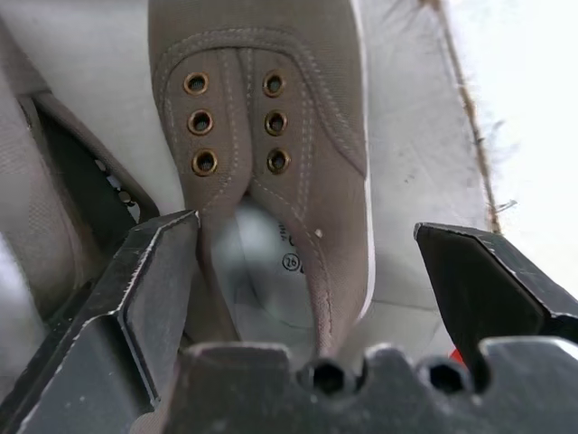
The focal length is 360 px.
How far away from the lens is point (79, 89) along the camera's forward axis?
0.416ft

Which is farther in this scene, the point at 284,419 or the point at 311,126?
the point at 311,126

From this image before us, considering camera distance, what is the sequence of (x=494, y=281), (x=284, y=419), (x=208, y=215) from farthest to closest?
(x=208, y=215) > (x=494, y=281) > (x=284, y=419)

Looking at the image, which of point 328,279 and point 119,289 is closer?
point 119,289

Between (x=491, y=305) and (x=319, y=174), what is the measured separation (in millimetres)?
57

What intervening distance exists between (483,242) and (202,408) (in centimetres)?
6.3

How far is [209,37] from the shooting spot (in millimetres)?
104

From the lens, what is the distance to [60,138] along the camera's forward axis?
12.0 centimetres

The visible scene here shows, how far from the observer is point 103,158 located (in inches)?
5.05

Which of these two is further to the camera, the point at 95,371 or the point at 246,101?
the point at 246,101

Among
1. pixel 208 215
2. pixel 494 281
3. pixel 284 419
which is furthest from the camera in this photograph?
pixel 208 215

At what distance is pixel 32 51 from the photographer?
0.128 metres

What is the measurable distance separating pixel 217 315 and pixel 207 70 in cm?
7.6

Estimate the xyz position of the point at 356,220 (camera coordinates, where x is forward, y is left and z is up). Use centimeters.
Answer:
(11.5, -2.3, -0.1)

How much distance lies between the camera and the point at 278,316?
0.463ft

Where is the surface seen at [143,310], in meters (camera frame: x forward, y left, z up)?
(0.064, 0.026, -0.017)

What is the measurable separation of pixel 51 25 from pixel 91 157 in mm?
48

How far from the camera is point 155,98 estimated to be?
0.112 metres

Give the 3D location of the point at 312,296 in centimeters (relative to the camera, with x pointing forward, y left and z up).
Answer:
(11.2, -0.9, -2.5)

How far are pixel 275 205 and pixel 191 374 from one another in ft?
0.212

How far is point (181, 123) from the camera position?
0.107 metres

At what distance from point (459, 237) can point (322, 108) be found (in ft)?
0.174

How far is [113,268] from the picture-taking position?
68 millimetres
